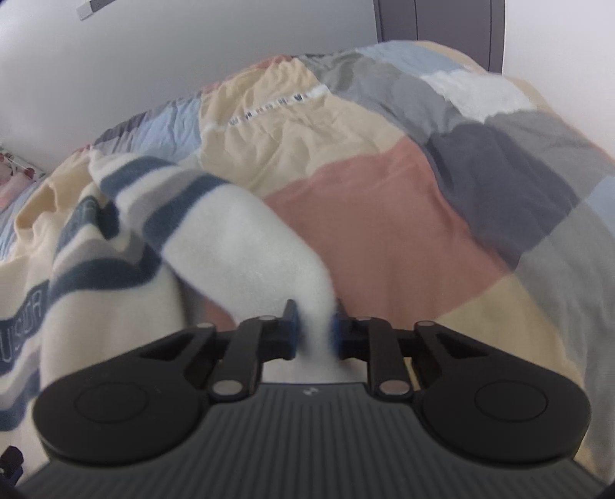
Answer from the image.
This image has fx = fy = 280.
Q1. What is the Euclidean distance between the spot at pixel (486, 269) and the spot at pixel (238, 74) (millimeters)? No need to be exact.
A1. 656

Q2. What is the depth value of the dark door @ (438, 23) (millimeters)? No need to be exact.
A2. 907

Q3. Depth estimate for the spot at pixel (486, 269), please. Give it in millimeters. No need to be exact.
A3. 184

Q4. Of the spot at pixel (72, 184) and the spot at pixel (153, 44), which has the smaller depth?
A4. spot at pixel (72, 184)

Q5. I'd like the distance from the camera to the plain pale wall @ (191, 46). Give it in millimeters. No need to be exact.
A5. 1244

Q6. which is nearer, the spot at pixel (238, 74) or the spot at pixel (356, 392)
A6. spot at pixel (356, 392)

